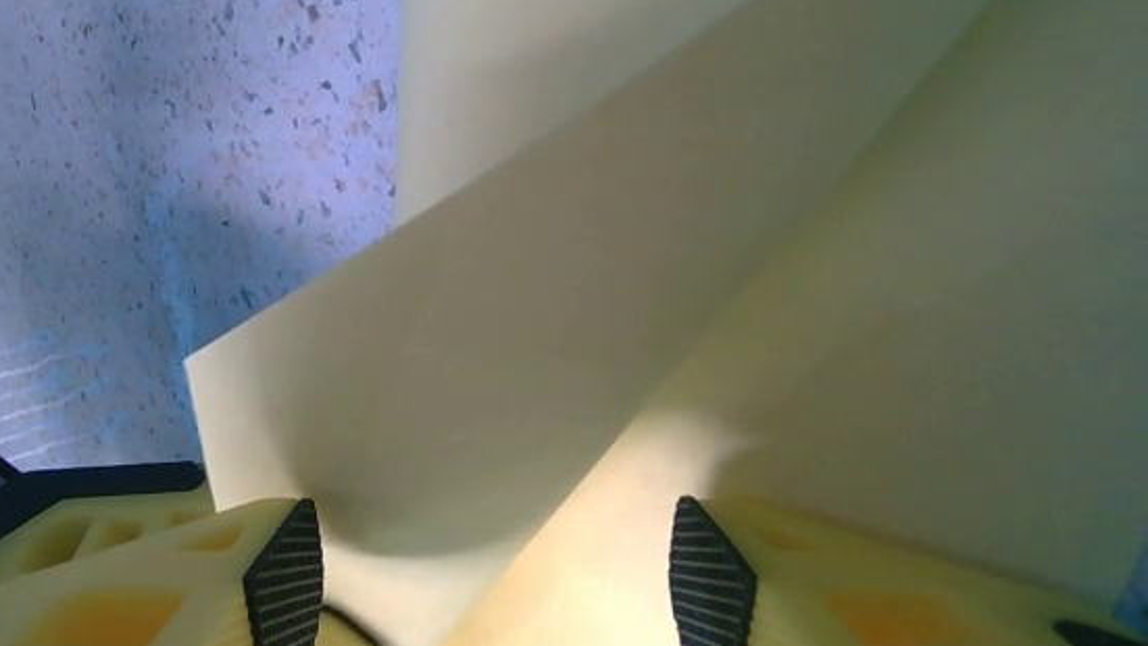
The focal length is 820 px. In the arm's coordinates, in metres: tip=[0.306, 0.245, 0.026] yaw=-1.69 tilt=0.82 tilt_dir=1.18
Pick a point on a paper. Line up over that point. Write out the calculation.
Paper: pixel (436, 388)
Spot straight below the gripper: (503, 534)
Gap right in the picture ≈ -0.004 m
Gap up in the picture ≈ 0.019 m
Picture right, in the arm's axes = (cos(yaw), sin(yaw)) = (cos(-1.69), sin(-1.69)) = (-0.119, -0.993)
Picture up, in the arm's axes = (-sin(yaw), cos(yaw)) = (0.993, -0.119)
Move = gap right × picture right + gap up × picture up = -0.004 × (-0.119, -0.993) + 0.019 × (0.993, -0.119) = (0.019, 0.002) m
Goal = tip + move = (0.306, 0.245) + (0.019, 0.002) = (0.325, 0.247) m
Distance to move = √(0.019² + 0.002²) = 0.019 m
Lined up before moving (within 0.02 m)? 0.019 < 0.02, so yes
